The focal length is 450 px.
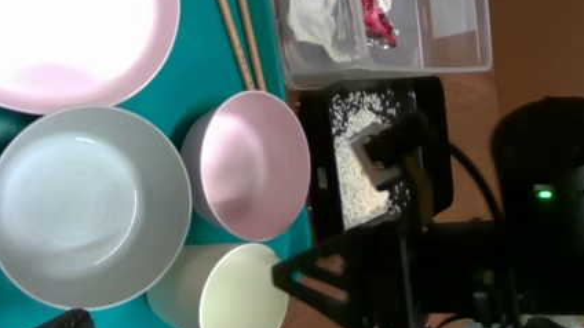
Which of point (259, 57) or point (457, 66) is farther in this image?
point (457, 66)

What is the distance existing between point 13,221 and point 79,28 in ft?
0.430

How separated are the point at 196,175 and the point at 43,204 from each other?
97 millimetres

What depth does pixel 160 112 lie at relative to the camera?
348 millimetres

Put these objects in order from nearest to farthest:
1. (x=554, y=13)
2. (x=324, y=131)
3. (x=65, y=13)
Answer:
(x=65, y=13)
(x=324, y=131)
(x=554, y=13)

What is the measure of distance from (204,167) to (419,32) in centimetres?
43.8

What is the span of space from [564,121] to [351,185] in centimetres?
32.9

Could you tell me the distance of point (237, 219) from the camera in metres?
0.377

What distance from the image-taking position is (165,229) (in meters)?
0.311

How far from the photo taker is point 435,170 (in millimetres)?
625

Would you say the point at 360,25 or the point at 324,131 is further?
the point at 324,131

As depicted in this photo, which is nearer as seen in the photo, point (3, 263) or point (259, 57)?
point (3, 263)

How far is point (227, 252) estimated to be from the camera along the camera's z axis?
0.285 metres

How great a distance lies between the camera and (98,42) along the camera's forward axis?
312 millimetres

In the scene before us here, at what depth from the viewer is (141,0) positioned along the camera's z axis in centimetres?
33.4

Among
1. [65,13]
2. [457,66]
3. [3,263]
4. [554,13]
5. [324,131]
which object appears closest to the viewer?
[3,263]

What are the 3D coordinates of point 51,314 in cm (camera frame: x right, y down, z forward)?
(-15.2, 9.5, 28.4)

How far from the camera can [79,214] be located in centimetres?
29.8

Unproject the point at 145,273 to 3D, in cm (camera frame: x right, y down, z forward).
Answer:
(-9.5, 7.1, 29.2)

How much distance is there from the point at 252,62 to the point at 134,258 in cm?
20.7

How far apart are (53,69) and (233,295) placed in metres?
0.187

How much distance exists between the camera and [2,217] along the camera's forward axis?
0.869 feet

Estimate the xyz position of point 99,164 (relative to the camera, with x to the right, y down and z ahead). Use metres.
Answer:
(-0.131, 0.001, 0.309)
